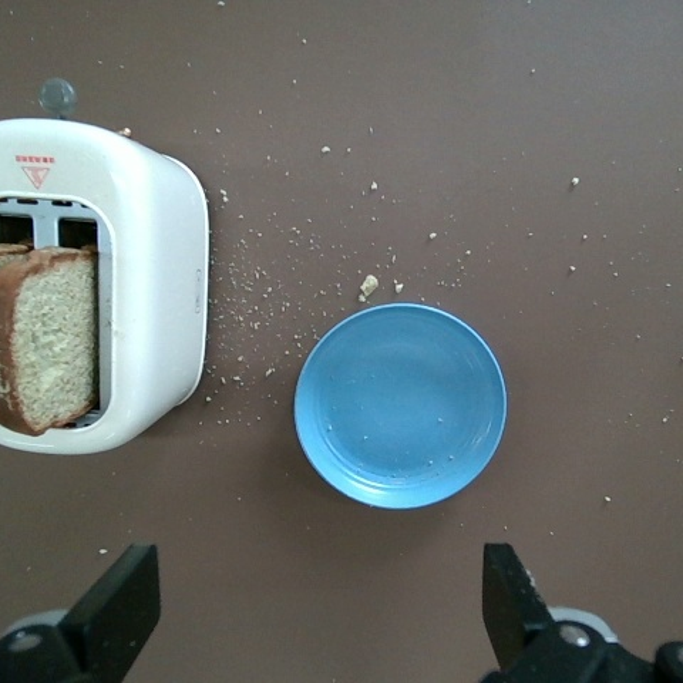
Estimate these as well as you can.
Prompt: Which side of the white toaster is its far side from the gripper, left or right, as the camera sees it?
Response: Left

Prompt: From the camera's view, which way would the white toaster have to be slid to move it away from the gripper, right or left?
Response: Left

